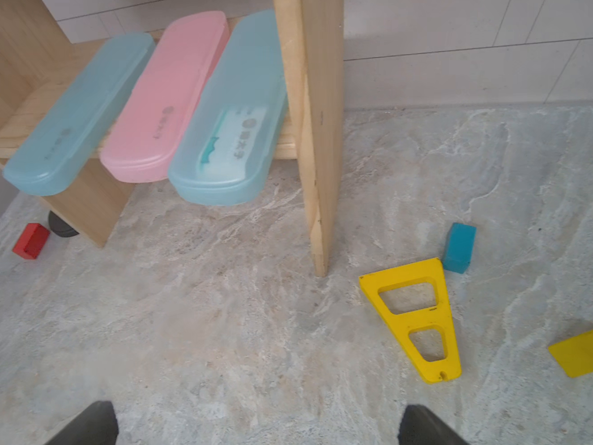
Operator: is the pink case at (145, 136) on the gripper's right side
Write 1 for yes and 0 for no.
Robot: 0
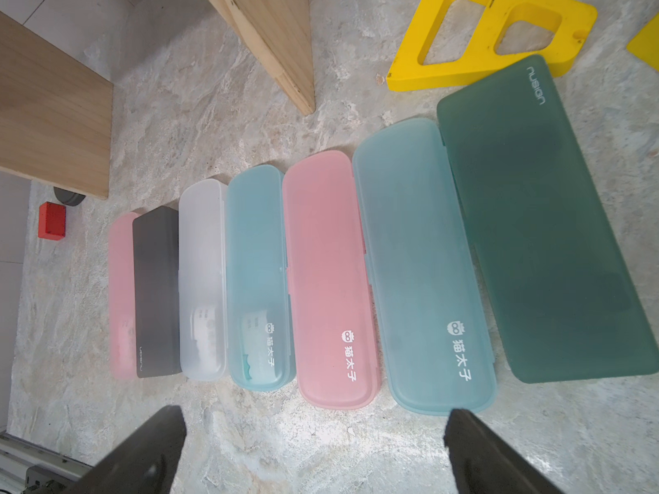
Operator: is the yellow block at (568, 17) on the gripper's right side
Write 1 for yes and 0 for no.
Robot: 1
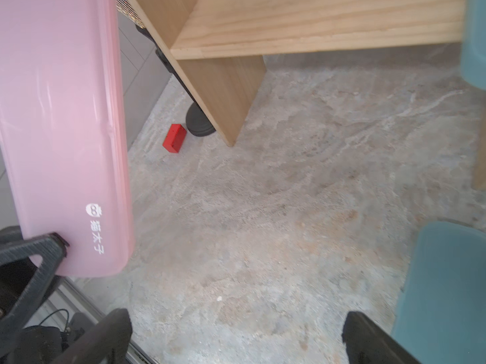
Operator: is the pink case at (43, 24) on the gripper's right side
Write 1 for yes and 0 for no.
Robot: 0
